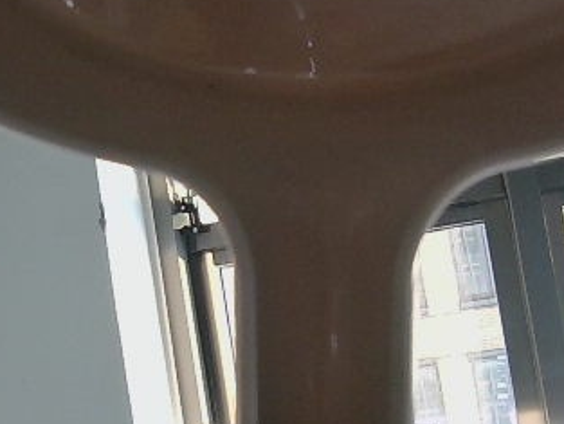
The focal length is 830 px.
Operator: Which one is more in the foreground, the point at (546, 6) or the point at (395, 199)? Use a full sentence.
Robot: Checking the point at (546, 6) against the point at (395, 199), the one with less depth is the point at (395, 199).
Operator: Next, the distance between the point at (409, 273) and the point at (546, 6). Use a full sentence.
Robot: The vector from the point at (409, 273) to the point at (546, 6) has a length of 2.4 in.
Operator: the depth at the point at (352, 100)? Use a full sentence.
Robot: Along the camera's viewing axis, the point at (352, 100) is 6.0 in out.
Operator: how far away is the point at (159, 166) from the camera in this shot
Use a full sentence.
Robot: The range from the camera to the point at (159, 166) is 5.7 in.
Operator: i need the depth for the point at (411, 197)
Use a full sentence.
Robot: Measured from the camera, the point at (411, 197) is 5.4 in away.
